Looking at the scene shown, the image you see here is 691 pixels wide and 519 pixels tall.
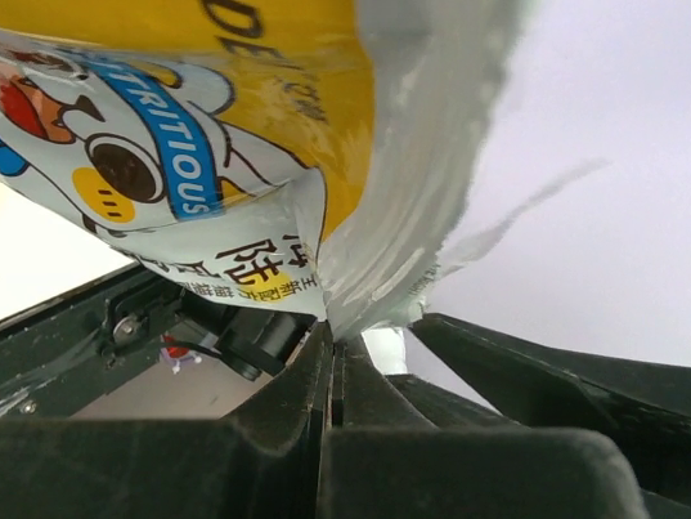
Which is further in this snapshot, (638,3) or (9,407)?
(638,3)

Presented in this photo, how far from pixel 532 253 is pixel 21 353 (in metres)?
0.558

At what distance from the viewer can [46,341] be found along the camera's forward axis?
0.409 metres

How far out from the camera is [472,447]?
0.107 feet

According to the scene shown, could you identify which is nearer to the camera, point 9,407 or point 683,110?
point 9,407

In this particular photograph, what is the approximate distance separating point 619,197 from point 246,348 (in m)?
0.445

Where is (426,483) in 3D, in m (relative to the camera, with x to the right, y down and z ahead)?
(0.005, 0.014, 0.031)

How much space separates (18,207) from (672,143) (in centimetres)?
59.9

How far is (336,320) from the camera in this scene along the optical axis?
0.138m

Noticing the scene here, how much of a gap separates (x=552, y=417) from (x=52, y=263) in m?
0.360

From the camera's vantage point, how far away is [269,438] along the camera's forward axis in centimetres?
6.9

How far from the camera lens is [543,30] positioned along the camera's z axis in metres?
0.557

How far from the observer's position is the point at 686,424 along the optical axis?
143mm

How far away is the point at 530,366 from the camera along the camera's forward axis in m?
0.156

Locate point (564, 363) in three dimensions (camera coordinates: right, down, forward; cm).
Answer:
(6.8, 3.2, 15.4)

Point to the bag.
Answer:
(395,214)

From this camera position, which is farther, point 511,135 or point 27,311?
point 511,135

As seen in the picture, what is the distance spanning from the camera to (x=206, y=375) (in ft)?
2.166
